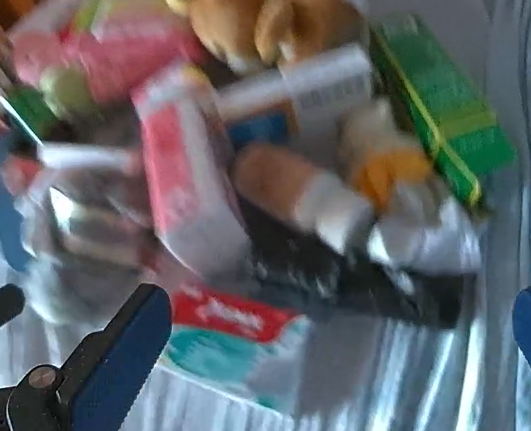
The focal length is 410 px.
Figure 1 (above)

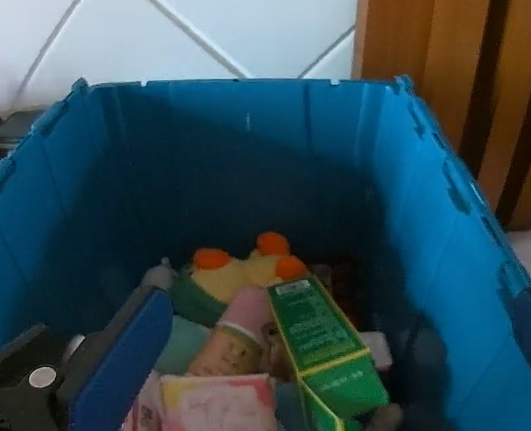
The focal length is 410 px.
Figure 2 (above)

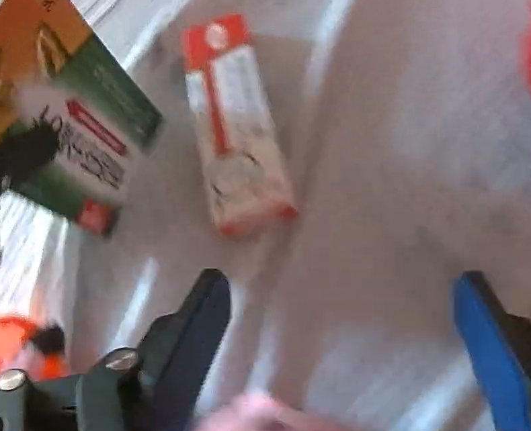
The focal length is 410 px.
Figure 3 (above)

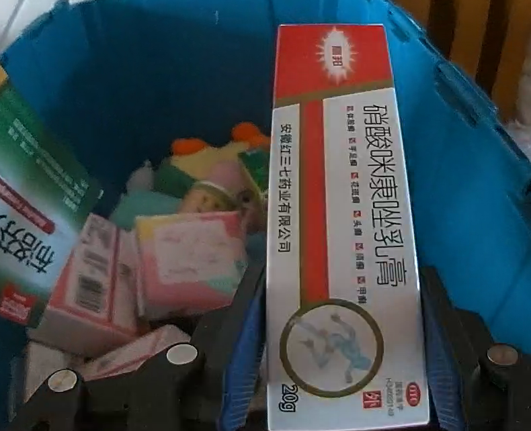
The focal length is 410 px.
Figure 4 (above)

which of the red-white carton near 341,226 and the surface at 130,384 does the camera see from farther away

As for the red-white carton near 341,226 and the surface at 130,384, the farther away is the red-white carton near 341,226.

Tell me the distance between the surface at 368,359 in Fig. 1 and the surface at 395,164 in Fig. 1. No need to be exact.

distance from the surface at 368,359 in Fig. 1 to the surface at 395,164 in Fig. 1 is roughly 0.14 metres

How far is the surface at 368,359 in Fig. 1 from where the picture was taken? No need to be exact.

The depth at the surface at 368,359 in Fig. 1 is 0.26 metres.

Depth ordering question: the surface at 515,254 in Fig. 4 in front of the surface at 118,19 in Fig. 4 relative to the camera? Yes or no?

Yes.

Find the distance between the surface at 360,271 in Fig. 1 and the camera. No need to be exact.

The camera sees the surface at 360,271 in Fig. 1 at a depth of 0.27 metres.

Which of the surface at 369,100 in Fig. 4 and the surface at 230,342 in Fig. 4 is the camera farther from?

Of the surface at 369,100 in Fig. 4 and the surface at 230,342 in Fig. 4, the one with the larger depth is the surface at 369,100 in Fig. 4.

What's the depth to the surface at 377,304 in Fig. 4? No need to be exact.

The range from the camera to the surface at 377,304 in Fig. 4 is 0.10 metres.

